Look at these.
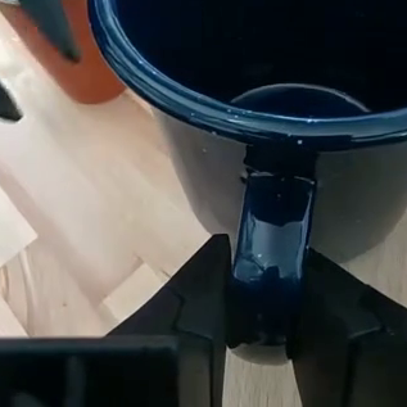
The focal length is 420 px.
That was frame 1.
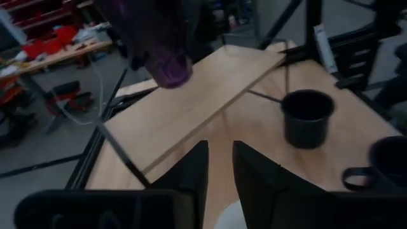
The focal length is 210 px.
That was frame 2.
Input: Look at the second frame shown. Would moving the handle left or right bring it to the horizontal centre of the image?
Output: Left.
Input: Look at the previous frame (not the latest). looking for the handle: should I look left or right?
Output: Right.
